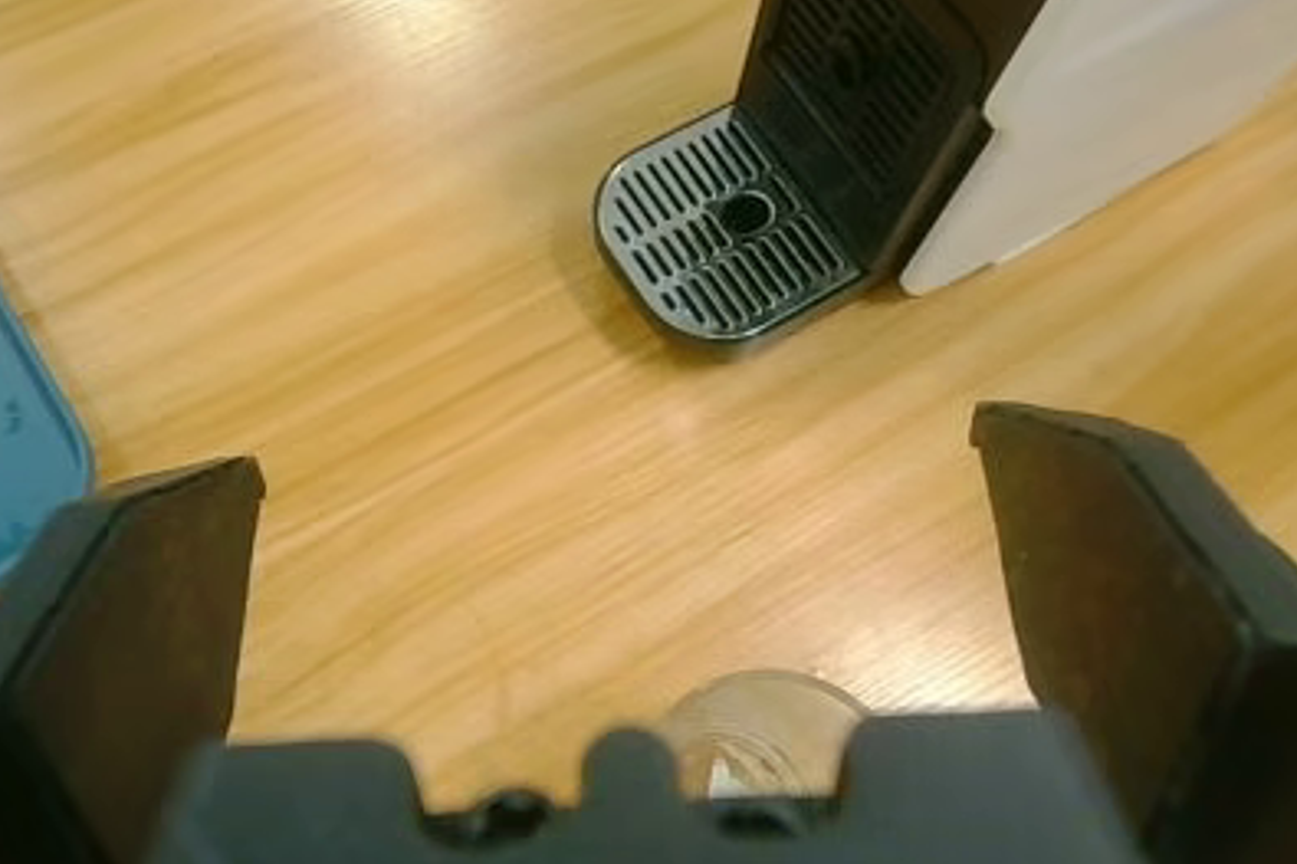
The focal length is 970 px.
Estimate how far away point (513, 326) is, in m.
0.357
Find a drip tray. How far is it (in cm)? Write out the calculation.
Location: (707, 231)
Opposite edges: (645, 146), (783, 326)
Span in the image = √((783 − 645)² + (326 − 146)²) = 227 px
Actual span ≈ 8.3 cm
Depth = focal length × actual span / span in the image = 970 × 8.3 / 227 = 35.5 cm
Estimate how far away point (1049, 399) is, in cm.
36.6
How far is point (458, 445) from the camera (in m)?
0.342
